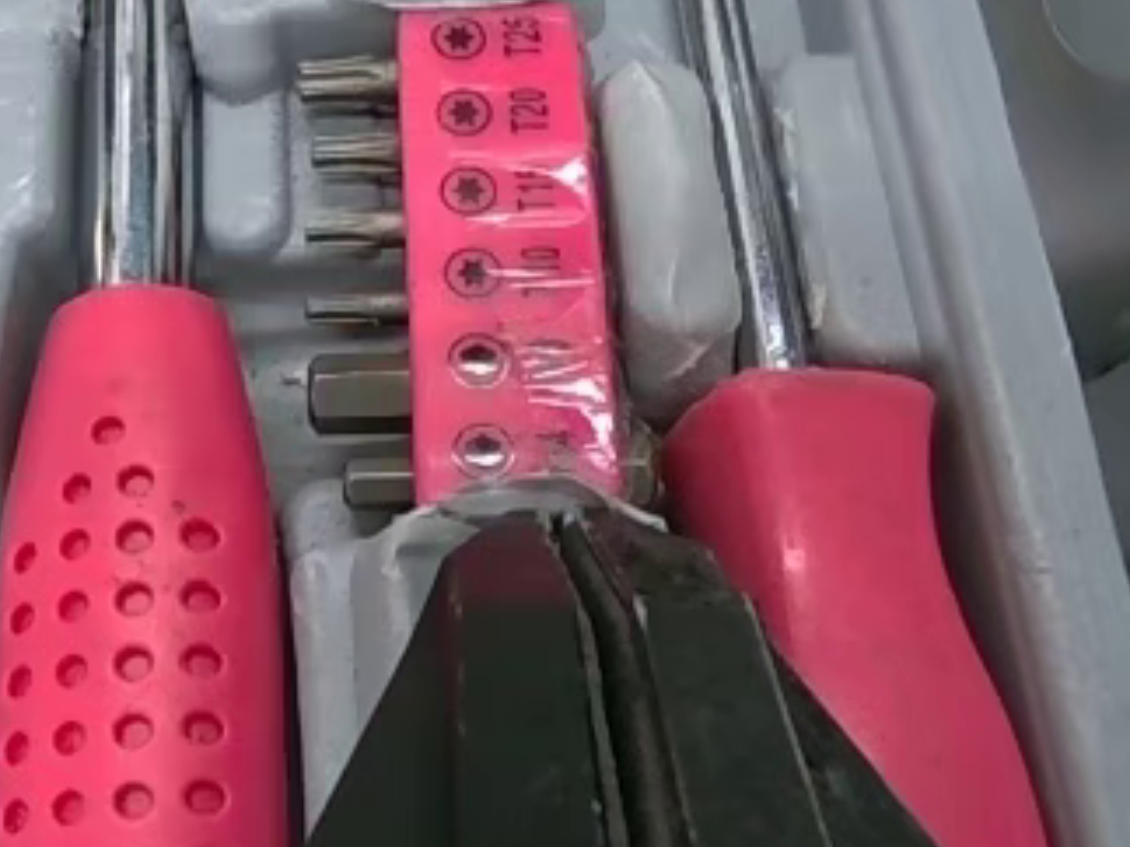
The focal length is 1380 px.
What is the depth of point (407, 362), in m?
0.112
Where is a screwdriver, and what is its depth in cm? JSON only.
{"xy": [799, 467], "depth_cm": 10.2}
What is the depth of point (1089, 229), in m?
0.262
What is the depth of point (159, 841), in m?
0.093
